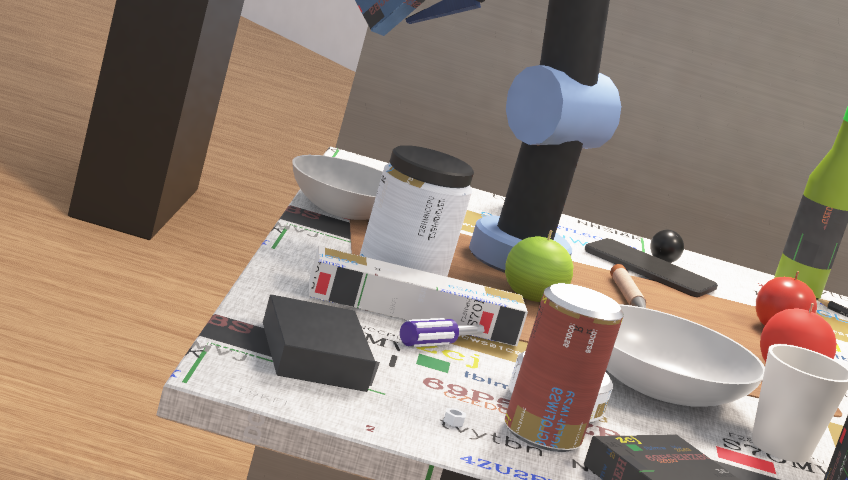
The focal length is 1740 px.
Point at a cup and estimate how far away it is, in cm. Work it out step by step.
Position in the image: (797, 401)
Opposite edges: (759, 397), (834, 412)
Apparent size = sqrt((834 - 759)^2 + (412 - 397)^2) = 76 px
Physical size: about 6.5 cm
Distance from the camera = focal length * physical size / apparent size = 1740 * 6.5 / 76 = 148.8 cm
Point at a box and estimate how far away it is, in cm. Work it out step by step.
Position in the image: (415, 294)
Opposite edges: (312, 270), (524, 322)
Apparent size = sqrt((524 - 312)^2 + (322 - 270)^2) = 218 px
Physical size: about 20.0 cm
Distance from the camera = focal length * physical size / apparent size = 1740 * 20.0 / 218 = 159.6 cm
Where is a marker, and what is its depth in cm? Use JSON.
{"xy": [627, 286], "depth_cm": 184.8}
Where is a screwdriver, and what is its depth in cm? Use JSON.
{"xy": [435, 332], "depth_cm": 153.6}
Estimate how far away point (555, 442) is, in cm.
138.5
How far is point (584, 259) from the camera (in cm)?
196.7
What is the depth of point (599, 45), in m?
1.797
